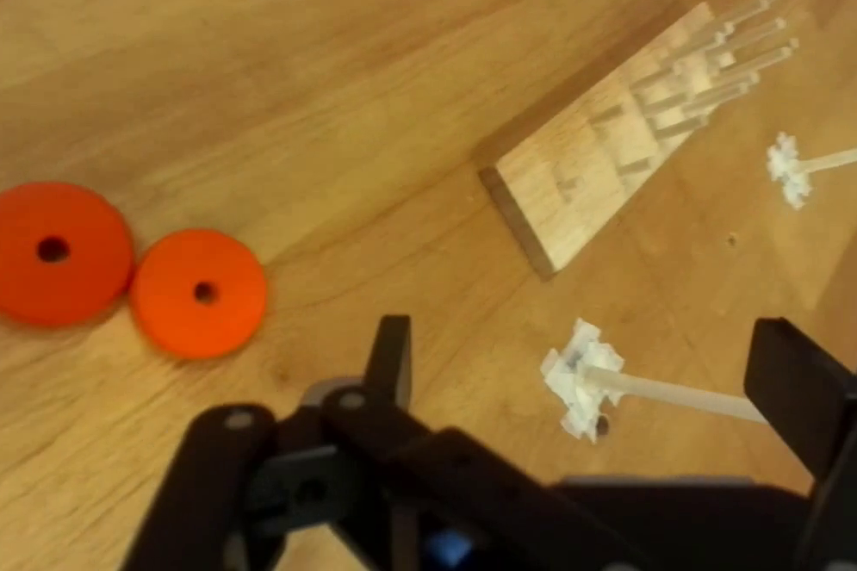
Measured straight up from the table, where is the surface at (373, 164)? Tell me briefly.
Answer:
Its height is 0.0 in.
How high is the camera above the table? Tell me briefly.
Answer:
The camera is at 7.7 in.
